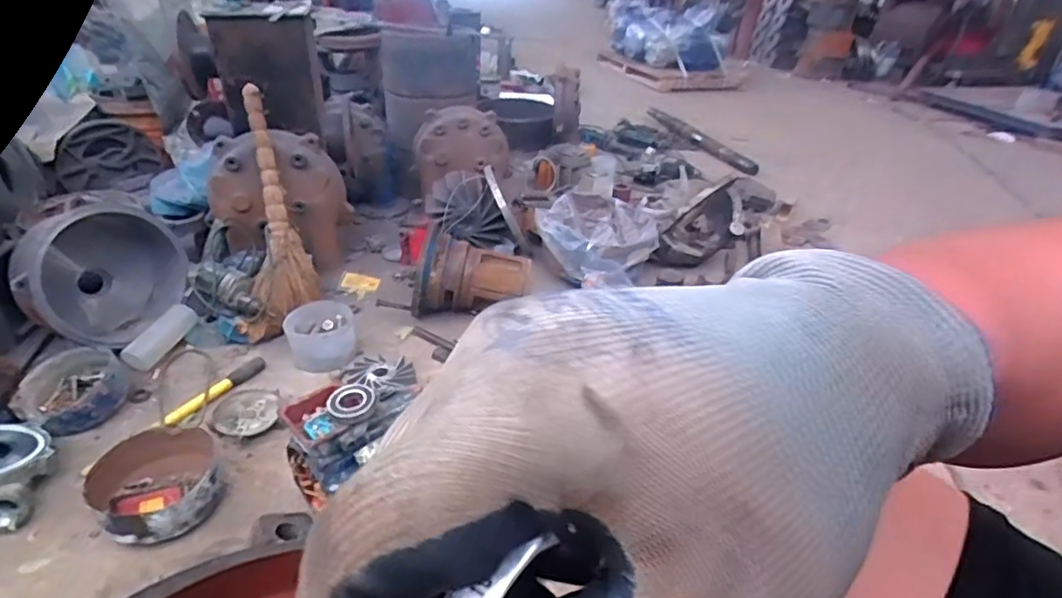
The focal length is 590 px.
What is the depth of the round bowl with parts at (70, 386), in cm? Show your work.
Endpoints: (12, 395), (128, 394)
True span ≈ 22.8 cm
Span in pixels = √((128 − 12)² + (395 − 394)²) = 116 px
Distance = focal length × true span ÷ span in pixels = 590 × 22.8 ÷ 116 = 116.0 cm
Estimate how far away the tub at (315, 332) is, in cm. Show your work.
Endpoints: (284, 334), (357, 334)
True span ≈ 16.8 cm
Span in pixels = 357 − 284 = 73 px
Distance = focal length × true span ÷ span in pixels = 590 × 16.8 ÷ 73 = 135.8 cm
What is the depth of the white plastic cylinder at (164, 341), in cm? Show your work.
Endpoints: (129, 366), (193, 309)
True span ≈ 19.2 cm
Span in pixels = √((193 − 129)² + (366 − 309)²) = 86 px
Distance = focal length × true span ÷ span in pixels = 590 × 19.2 ÷ 86 = 131.7 cm
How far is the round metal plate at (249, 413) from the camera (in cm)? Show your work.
Endpoints: (209, 421), (279, 414)
True span ≈ 14.0 cm
Span in pixels = √((279 − 209)² + (421 − 414)²) = 70 px
Distance = focal length × true span ÷ span in pixels = 590 × 14.0 ÷ 70 = 118.0 cm
